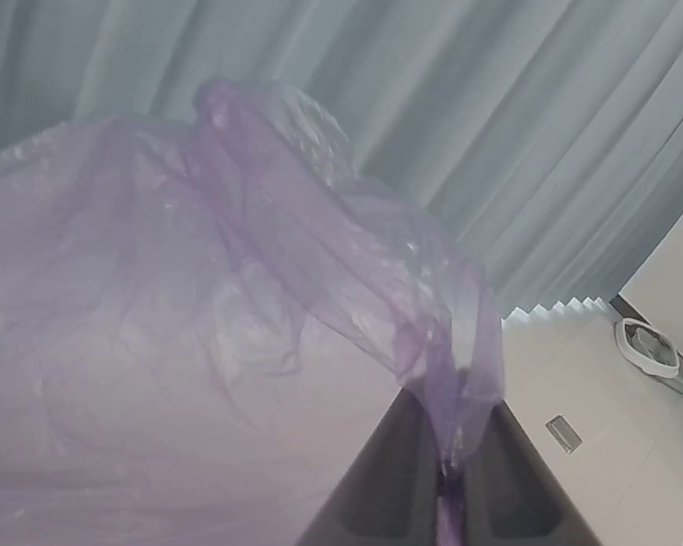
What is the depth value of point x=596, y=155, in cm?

93.9 cm

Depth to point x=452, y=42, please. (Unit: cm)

58.1 cm

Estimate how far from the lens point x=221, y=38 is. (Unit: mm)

454 mm

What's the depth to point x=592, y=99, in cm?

76.4 cm

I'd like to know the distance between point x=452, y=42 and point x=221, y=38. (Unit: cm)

37.1 cm

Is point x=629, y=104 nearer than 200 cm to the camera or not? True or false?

true

